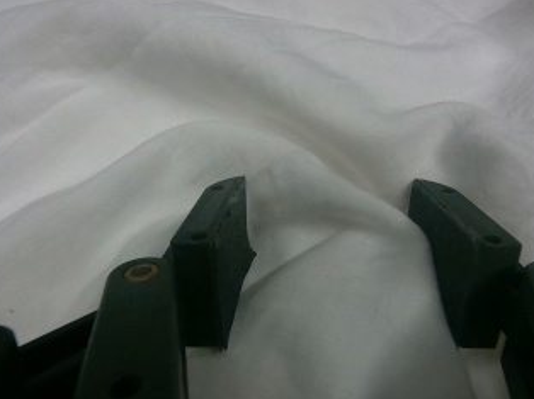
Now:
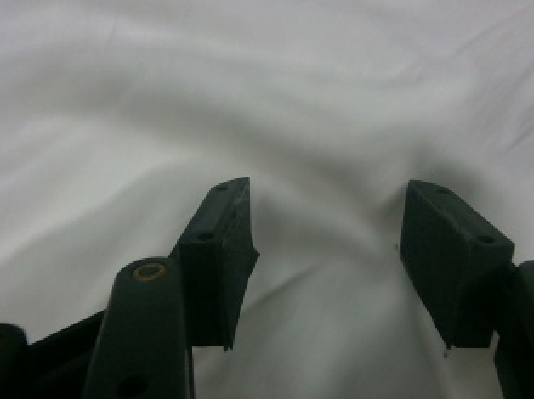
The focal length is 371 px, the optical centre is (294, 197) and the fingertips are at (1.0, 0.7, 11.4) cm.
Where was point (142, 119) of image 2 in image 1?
[156, 77]
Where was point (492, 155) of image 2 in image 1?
[517, 130]
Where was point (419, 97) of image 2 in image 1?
[447, 62]
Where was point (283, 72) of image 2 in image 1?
[305, 34]
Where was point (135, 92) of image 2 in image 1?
[147, 49]
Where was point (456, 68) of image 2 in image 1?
[486, 35]
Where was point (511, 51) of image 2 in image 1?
out of view
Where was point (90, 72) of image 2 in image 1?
[103, 27]
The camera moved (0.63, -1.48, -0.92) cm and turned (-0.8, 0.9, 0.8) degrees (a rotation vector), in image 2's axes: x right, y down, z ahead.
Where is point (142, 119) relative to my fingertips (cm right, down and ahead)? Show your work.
In image 1: (156, 77)
Lens distortion: small
Without the rotation = (156, 77) rotated by (0.8, -0.9, -0.8) degrees = (147, 73)
Shift in y = 73 − 119 = -46 px
Pixels from centre = 73 − 197 = -124 px
Depth = (focal length × move down − pixels from centre × move ahead) / shift = (371 × (-1.48) − (-124) × (-0.92)) / (-46) = (-549.08 − 114.08) / (-46) = -663.16 / (-46) = 14.4 cm
Right of the camera = (x − centre x) × depth / focal length = (142 − 294) × 14.4 / 371 = -5.9 cm
Down from the camera = (y − centre y) × depth / focal length = (119 − 197) × 14.4 / 371 = -3.0 cm
From the fingertips = (right, down, depth) − fingertips = (-5.9, -3.0, 14.4) − (1.0, 0.7, 11.4) = (-6.9, -3.7, 3.0) cm
Between the fingers? no
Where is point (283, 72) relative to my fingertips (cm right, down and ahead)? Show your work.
In image 1: (305, 34)
Lens distortion: small
Without the rotation = (305, 34) rotated by (0.8, -0.9, -0.8) degrees = (297, 28)
Shift in y = 28 − 72 = -44 px
Pixels from centre = 28 − 197 = -169 px
Depth = (focal length × move down − pixels from centre × move ahead) / shift = (371 × (-1.48) − (-169) × (-0.92)) / (-44) = (-549.08 − 155.48) / (-44) = -704.56 / (-44) = 16.0 cm
Right of the camera = (x − centre x) × depth / focal length = (283 − 294) × 16.0 / 371 = -0.5 cm
Down from the camera = (y − centre y) × depth / focal length = (72 − 197) × 16.0 / 371 = -5.4 cm
From the fingertips = (right, down, depth) − fingertips = (-0.5, -5.4, 16.0) − (1.0, 0.7, 11.4) = (-1.5, -6.1, 4.6) cm
Between the fingers? no
